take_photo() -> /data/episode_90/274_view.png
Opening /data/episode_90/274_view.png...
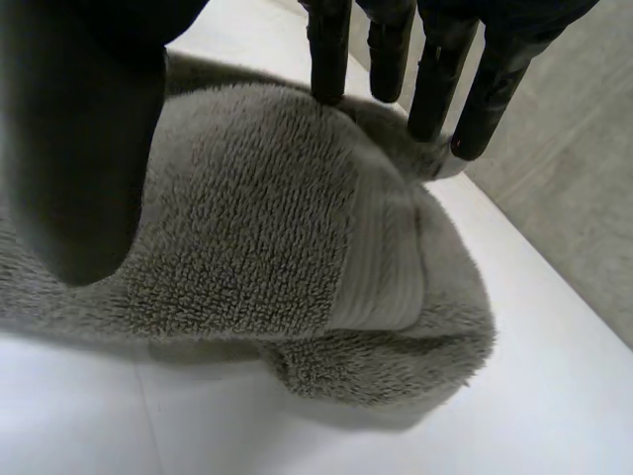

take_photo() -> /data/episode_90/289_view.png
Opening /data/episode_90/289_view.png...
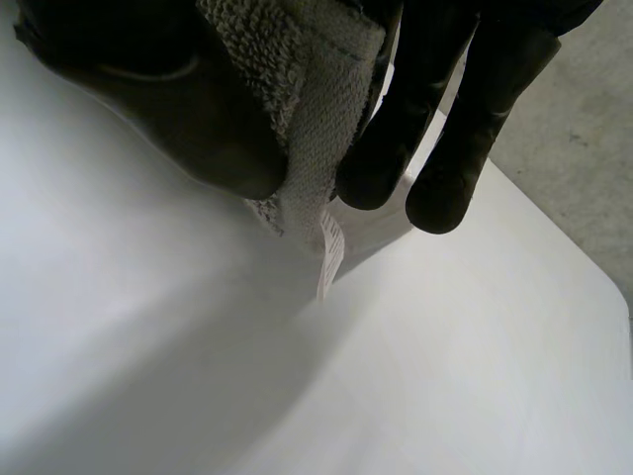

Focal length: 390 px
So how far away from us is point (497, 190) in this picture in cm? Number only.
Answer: 60.3
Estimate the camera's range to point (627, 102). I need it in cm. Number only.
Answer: 53.1
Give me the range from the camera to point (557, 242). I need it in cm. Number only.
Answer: 60.0
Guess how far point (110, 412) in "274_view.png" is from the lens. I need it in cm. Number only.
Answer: 22.7
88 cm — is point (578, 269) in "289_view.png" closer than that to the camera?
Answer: Yes.
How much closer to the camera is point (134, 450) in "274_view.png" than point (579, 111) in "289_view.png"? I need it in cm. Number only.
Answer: 34.4
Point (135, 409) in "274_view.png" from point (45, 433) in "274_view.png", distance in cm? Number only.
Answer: 4.5
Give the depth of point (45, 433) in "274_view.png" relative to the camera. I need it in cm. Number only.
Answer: 21.1
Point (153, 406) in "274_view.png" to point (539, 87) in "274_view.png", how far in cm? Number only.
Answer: 60.3
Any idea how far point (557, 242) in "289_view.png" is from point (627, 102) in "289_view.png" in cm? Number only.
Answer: 21.3
